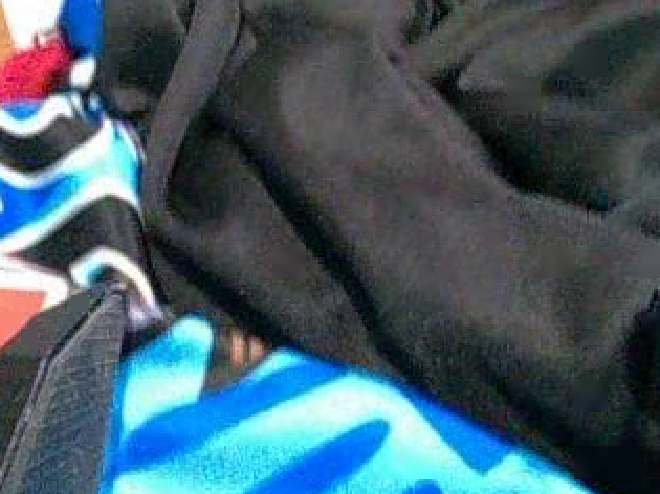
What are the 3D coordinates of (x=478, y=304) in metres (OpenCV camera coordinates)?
(0.021, 0.008, 0.119)

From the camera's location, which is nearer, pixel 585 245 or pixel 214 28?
pixel 585 245

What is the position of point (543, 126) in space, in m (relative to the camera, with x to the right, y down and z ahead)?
(0.039, -0.022, 0.155)

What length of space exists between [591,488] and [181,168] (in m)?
0.084

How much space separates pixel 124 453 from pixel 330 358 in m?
0.031

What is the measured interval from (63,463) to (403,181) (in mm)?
69

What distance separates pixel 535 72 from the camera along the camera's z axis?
0.600 ft

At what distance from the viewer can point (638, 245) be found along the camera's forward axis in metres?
0.120

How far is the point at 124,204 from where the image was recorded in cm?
13.6

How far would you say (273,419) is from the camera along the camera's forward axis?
0.115m

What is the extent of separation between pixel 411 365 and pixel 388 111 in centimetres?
4.6

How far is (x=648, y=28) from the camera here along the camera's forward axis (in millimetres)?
184

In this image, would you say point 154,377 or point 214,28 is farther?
point 214,28

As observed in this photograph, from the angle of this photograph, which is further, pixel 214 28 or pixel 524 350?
pixel 214 28

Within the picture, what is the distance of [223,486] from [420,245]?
1.73 inches

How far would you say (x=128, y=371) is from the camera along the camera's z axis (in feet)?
0.390

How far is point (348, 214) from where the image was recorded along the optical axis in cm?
13.0

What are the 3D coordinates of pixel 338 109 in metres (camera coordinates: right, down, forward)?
(0.001, -0.024, 0.146)

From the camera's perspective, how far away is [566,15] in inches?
7.73

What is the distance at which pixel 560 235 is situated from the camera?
0.123 metres
